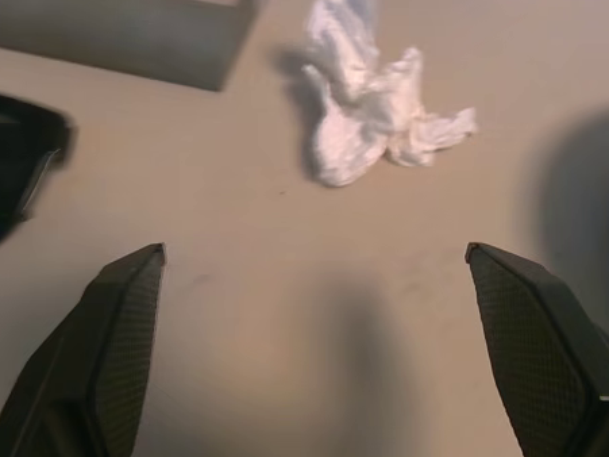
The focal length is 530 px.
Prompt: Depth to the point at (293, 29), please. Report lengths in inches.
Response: Roughly 10.3 inches from the viewpoint.

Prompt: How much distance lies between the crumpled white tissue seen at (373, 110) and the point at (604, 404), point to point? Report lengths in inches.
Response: It comes to 5.5 inches.

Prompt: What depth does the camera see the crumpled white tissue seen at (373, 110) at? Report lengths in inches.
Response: Its depth is about 7.8 inches.

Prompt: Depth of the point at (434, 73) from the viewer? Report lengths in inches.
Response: 9.9 inches, roughly.

